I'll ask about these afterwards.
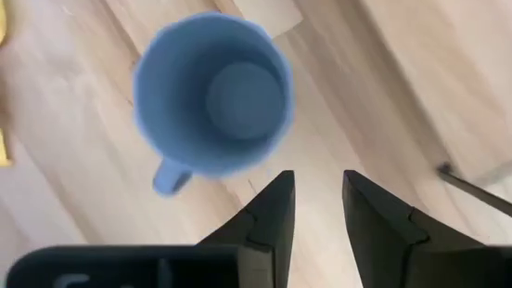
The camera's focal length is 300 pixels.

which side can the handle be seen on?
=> left
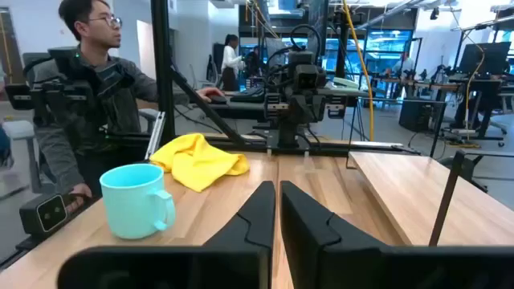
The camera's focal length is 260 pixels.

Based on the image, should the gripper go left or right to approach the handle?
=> left
